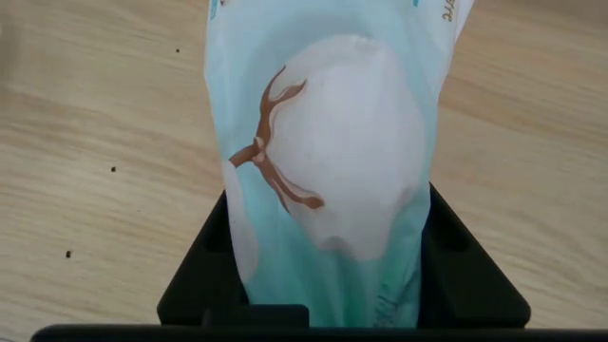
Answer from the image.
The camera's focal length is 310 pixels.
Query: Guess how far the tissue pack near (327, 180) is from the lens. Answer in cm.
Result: 6.9 cm
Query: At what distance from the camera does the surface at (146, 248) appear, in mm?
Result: 191 mm
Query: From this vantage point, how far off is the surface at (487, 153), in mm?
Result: 262 mm
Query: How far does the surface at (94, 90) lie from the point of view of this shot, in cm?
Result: 22.7 cm
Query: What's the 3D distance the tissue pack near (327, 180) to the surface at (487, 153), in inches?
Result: 9.6 in
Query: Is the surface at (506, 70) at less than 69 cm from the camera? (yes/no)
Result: Yes
